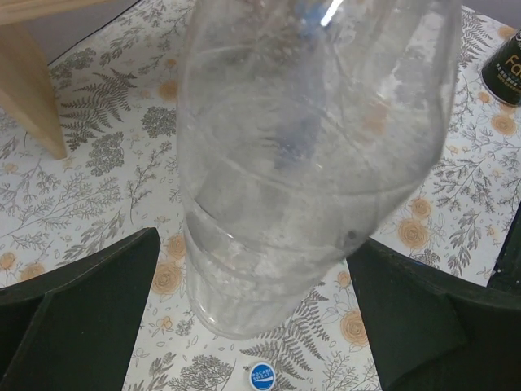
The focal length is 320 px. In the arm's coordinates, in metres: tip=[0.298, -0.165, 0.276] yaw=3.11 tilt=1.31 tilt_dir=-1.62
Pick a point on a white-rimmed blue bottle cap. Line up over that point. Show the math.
White-rimmed blue bottle cap: at (263, 379)
Where the gripper would land: (243, 304)
Gap right in the image: about 0.022 m
Gap up in the image: about -0.078 m
Image right, in the arm's axes = (cos(yaw), sin(yaw)) = (cos(3.11), sin(3.11)) = (-1.000, 0.032)
Image up, in the arm's axes = (-sin(yaw), cos(yaw)) = (-0.032, -1.000)
Move = gap right * image right + gap up * image up = 0.022 * (-1.000, 0.032) + (-0.078) * (-0.032, -1.000) = (-0.020, 0.079) m
Target = tip + move = (0.298, -0.165) + (-0.020, 0.079) = (0.278, -0.086) m
Length of the move = sqrt((-0.020)^2 + 0.079^2) = 0.081 m
Lined up before the move (within 0.02 m)? 0.081 >= 0.02, so no
